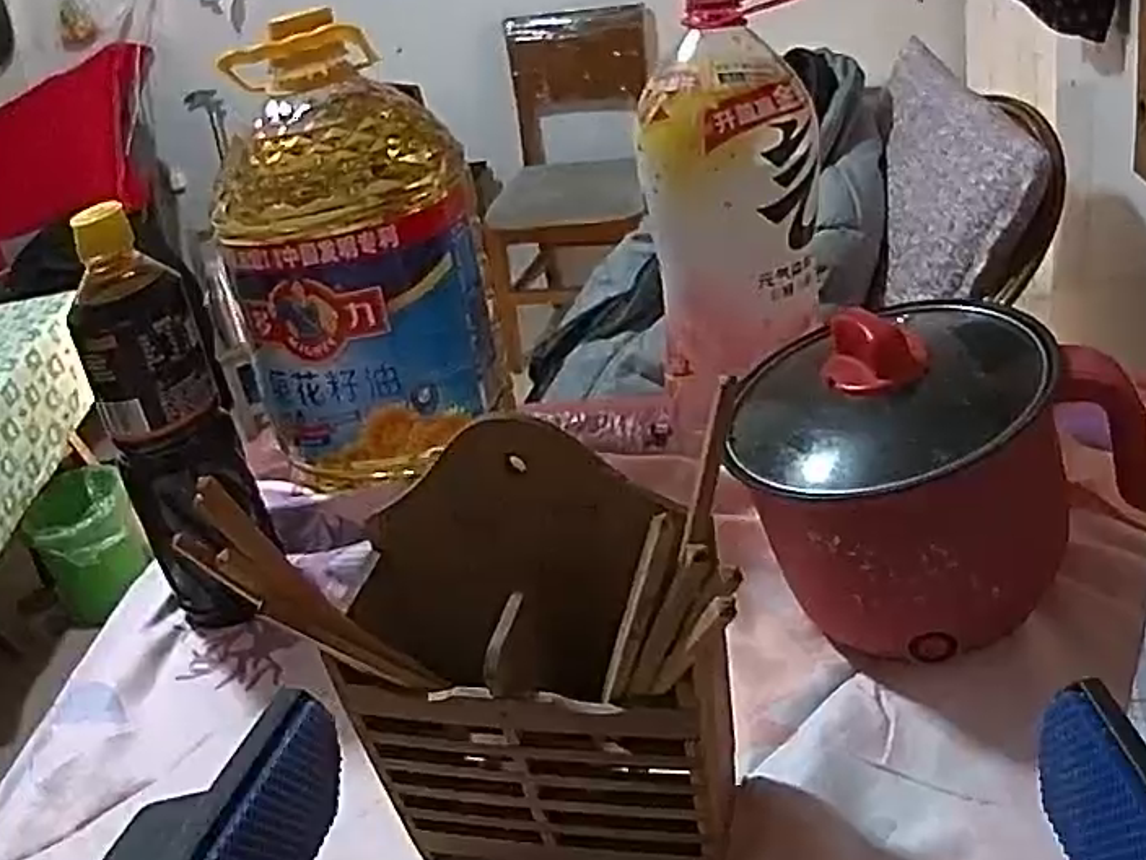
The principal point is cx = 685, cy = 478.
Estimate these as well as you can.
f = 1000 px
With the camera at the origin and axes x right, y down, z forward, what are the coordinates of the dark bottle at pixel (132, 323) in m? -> (-0.305, -0.057, 0.485)
